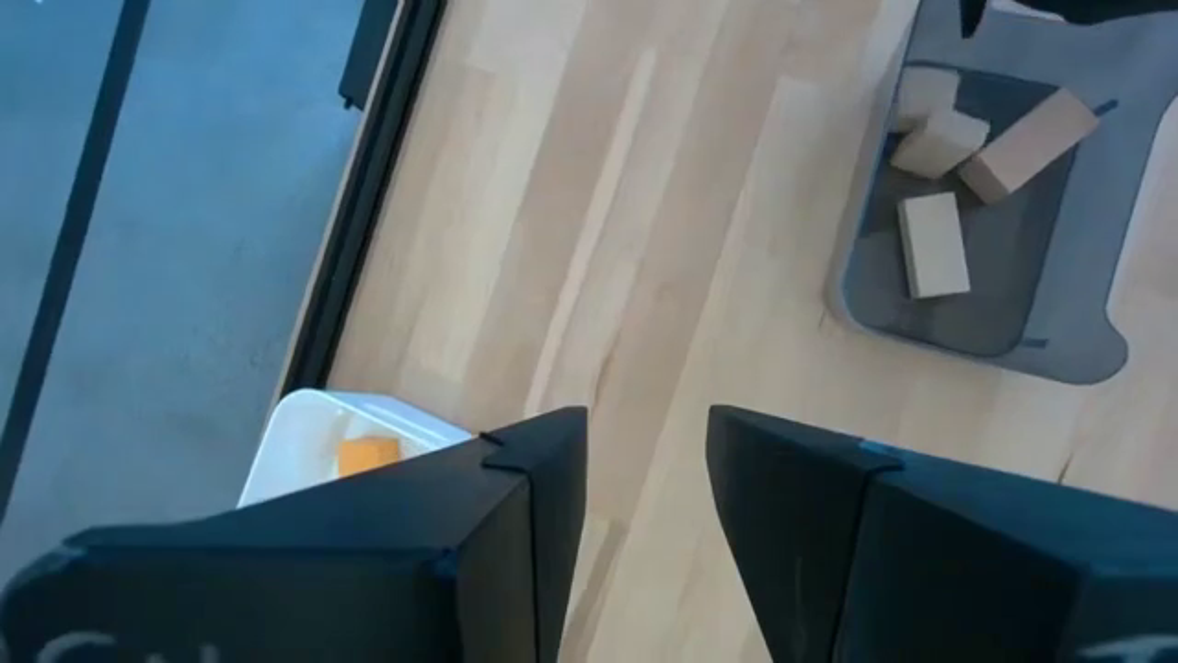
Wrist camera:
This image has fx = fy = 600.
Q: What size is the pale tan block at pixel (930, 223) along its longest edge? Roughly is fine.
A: I'd put the pale tan block at pixel (930, 223) at 6 cm.
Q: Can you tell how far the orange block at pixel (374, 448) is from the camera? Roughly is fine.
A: Somewhere near 40 cm.
